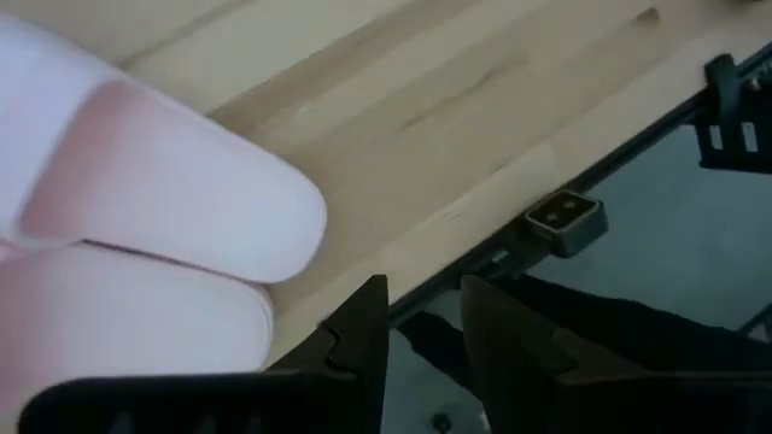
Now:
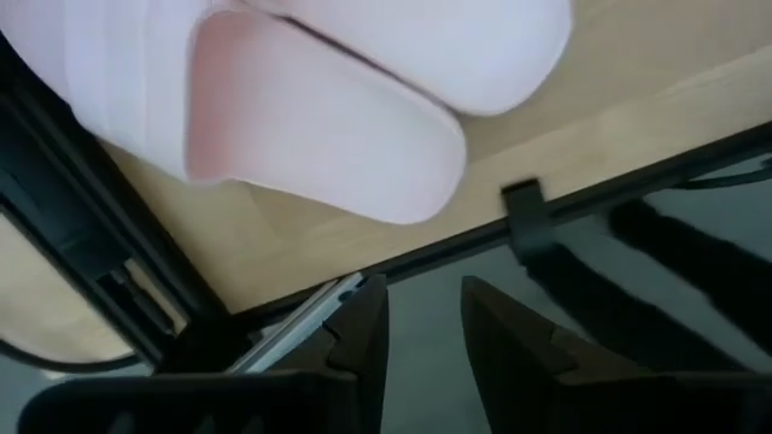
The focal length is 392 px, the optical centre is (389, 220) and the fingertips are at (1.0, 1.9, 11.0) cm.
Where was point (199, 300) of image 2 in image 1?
out of view
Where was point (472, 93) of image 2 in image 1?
[267, 266]
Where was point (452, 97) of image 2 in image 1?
[252, 273]
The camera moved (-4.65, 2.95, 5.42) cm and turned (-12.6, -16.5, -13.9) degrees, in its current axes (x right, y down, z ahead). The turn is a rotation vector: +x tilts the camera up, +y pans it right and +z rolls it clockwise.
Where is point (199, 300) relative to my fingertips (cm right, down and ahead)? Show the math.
Same point in image 1: out of view, so can't triangulate
Depth by eye ≈ 27.5 cm
Right of the camera = (x − centre x) × depth ÷ focal length = (199 − 389) × 27.5 ÷ 392 = -13.3 cm
Down from the camera = (y − centre y) × depth ÷ focal length = (300 − 220) × 27.5 ÷ 392 = 5.6 cm
From the fingertips = (right, down, depth) − fingertips = (-13.3, 5.6, 27.5) − (1.0, 1.9, 11.0) = (-14.3, 3.7, 16.5) cm
Between the fingers? no
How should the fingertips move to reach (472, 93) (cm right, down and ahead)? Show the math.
Same point in image 1: (267, 266)
Lens distortion: small
Without the rotation = (267, 266) rotated by (12.6, 16.5, 13.9) degrees = (386, 164)
Parallax in x = 386 − 472 = -86 px
Pixels from centre = 386 − 389 = -3 px
Depth = (focal length × move right − pixels from centre × move ahead) ÷ parallax = (392 × (-4.65) − (-3) × 5.42) ÷ (-86) = (-1822.8 − (-16.26)) ÷ (-86) = -1806.54 ÷ (-86) = 21.0 cm
Right of the camera = (x − centre x) × depth ÷ focal length = (472 − 389) × 21.0 ÷ 392 = 4.4 cm
Down from the camera = (y − centre y) × depth ÷ focal length = (93 − 220) × 21.0 ÷ 392 = -6.8 cm
From the fingertips = (right, down, depth) − fingertips = (4.4, -6.8, 21.0) − (1.0, 1.9, 11.0) = (3.4, -8.7, 10.0) cm
Between the fingers? no
